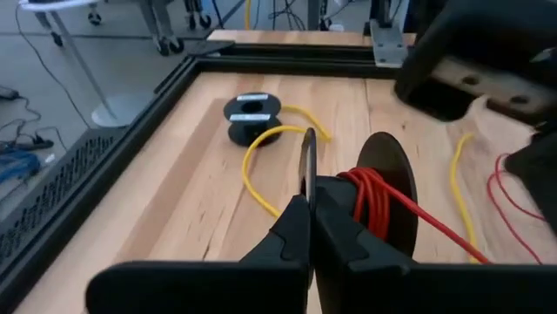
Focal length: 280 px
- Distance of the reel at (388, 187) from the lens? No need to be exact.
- 4 in.
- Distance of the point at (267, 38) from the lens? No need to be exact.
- 22 in.
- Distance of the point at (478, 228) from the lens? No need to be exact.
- 10 in.
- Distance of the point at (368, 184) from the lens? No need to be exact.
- 4 in.
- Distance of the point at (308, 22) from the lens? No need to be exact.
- 76 in.
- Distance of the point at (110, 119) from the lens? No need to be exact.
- 64 in.
